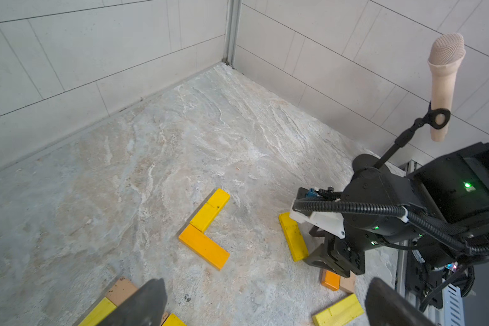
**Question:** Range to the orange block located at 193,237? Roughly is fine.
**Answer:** 14 in

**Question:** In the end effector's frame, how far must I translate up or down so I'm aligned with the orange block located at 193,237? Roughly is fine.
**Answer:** down 7 in

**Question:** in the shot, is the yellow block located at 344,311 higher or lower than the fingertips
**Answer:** lower

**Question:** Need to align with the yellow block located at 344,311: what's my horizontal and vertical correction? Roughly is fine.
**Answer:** right 5 in and down 11 in

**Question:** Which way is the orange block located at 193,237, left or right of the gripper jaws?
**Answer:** left

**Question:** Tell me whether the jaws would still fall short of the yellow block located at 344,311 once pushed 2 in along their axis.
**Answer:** yes

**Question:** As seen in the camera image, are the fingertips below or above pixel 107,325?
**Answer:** above

